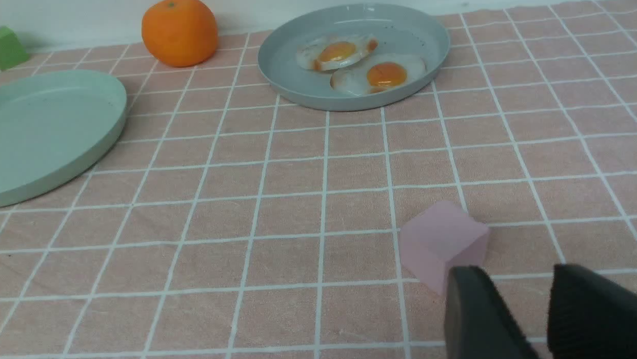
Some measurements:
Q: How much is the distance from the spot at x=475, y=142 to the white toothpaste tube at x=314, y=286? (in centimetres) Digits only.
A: no white toothpaste tube in view
Q: Is the camera more than 70 cm away from the empty plate? Yes or no?
A: no
Q: How far from the camera would you say the spot at x=477, y=126 is? (in centimetres) Digits only.
A: 39.9
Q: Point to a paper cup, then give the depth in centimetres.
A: not in the image
Q: distance from the pink block at x=439, y=241 to the spot at x=312, y=280? (in centimetres) Digits only.
A: 8.5
